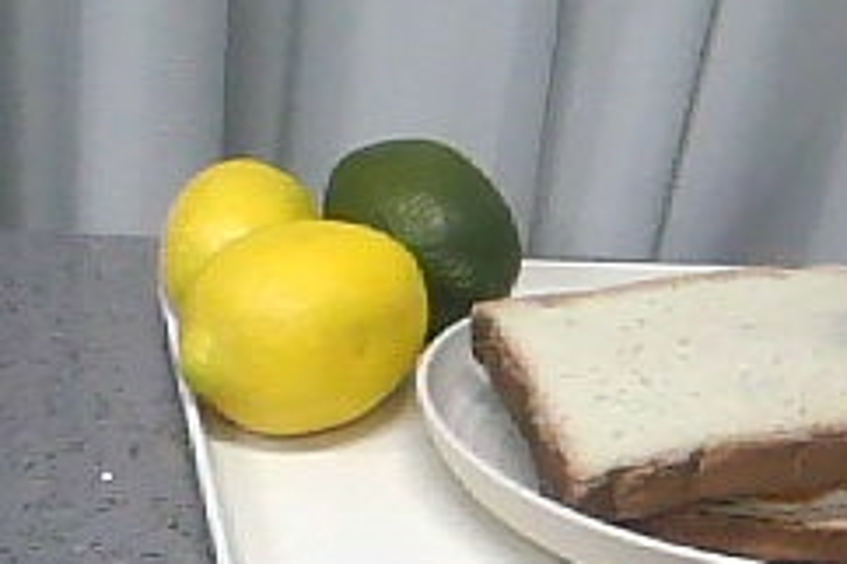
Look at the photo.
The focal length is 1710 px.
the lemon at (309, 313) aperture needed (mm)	74
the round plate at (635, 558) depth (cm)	45
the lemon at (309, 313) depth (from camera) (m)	0.50
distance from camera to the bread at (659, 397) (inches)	19
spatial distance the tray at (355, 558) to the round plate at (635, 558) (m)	0.08
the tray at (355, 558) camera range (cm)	47
